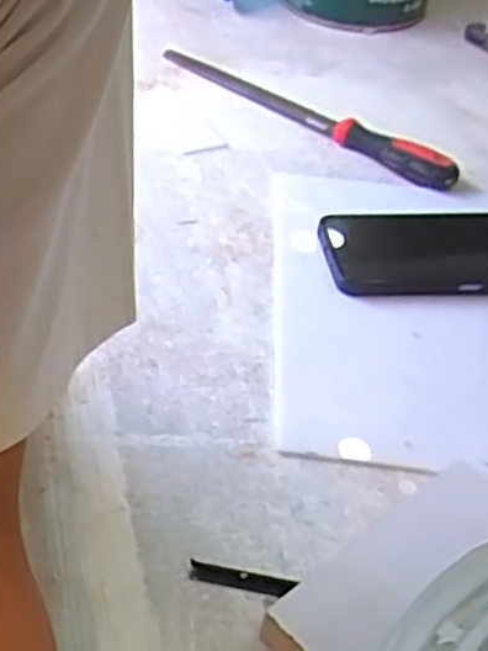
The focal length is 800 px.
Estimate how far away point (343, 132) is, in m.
0.717
